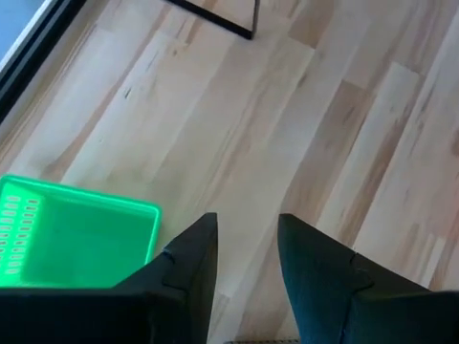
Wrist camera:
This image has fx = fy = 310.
[request] Would nudging the camera leftward bring the green basket at (68,237) closer to the middle of the view?
[reply] yes
[request] Which side of the frame, right or left, holds the green basket at (68,237)?
[reply] left
